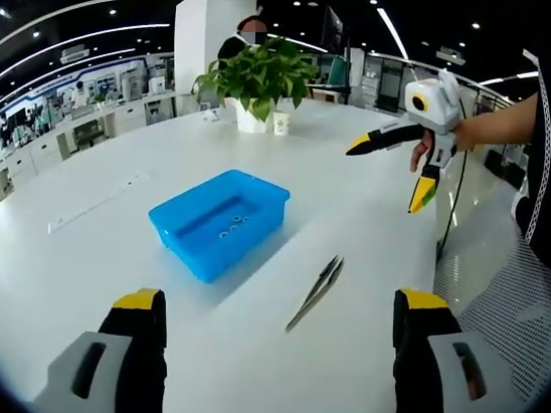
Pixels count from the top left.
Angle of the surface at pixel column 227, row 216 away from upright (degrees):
89
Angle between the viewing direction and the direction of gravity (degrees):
54
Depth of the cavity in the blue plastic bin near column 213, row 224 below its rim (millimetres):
51
